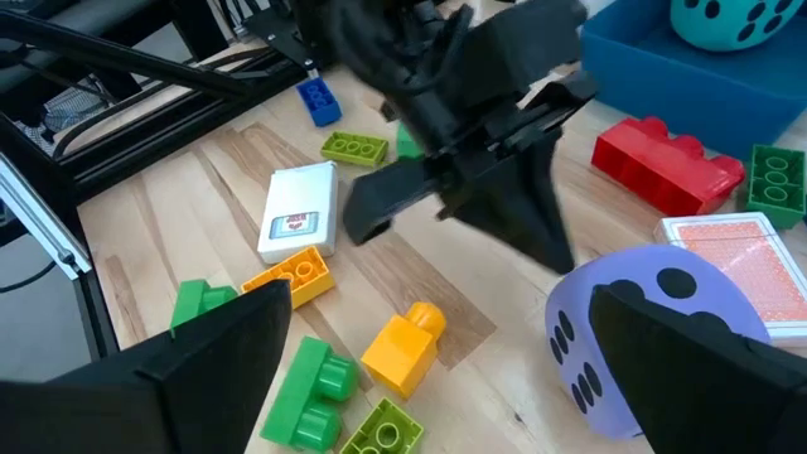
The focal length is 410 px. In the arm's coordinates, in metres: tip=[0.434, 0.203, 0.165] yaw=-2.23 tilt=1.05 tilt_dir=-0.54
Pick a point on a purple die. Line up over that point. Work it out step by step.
Purple die: pixel (657, 273)
Going straight down, the gripper lands at: (481, 441)
Gap right in the image ≈ 0.099 m
Gap up in the image ≈ 0.059 m
Image right, in the arm's axes = (cos(yaw), sin(yaw)) = (cos(-2.23), sin(-2.23)) = (-0.612, -0.790)
Image up, in the arm's axes = (-sin(yaw), cos(yaw)) = (0.790, -0.612)
Move = gap right × image right + gap up × image up = 0.099 × (-0.612, -0.790) + 0.059 × (0.790, -0.612) = (-0.014, -0.114) m
New position = tip + move = (0.434, 0.203) + (-0.014, -0.114) = (0.420, 0.089) m
Length of the move = √((-0.014)² + (-0.114)²) = 0.115 m
Lined up already (within 0.02 m)? 0.115 ≥ 0.02, so no
